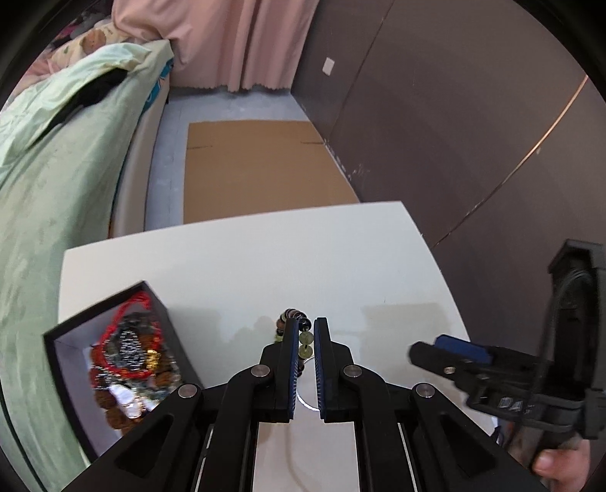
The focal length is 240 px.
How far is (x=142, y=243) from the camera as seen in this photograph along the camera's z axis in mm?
193

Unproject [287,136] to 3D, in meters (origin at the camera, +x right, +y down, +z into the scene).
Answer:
(-0.078, -0.555, 1.099)

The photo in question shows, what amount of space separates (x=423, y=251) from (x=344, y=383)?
252 mm

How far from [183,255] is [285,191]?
0.720 meters

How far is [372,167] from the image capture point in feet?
2.805

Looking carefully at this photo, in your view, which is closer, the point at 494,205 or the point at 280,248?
the point at 280,248

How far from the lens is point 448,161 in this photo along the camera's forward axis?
0.543 meters

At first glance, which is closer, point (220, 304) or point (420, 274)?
point (220, 304)

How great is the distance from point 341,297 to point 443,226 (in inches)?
21.31

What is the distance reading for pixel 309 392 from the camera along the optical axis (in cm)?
16.6

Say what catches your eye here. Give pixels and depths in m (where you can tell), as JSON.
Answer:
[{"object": "black box", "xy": [176, 342]}, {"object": "thin wire ring", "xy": [302, 400]}, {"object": "beaded bracelet", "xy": [299, 337]}, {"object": "white table", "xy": [264, 266], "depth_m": 0.217}]

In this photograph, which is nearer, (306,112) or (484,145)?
(484,145)

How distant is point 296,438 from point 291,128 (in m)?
1.276

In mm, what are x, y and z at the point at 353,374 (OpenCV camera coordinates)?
(18, 44, 71)

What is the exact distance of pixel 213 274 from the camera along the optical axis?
7.84 inches

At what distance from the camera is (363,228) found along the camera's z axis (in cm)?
27.1

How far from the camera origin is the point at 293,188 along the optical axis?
0.904 meters

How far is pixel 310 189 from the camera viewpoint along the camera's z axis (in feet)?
3.032
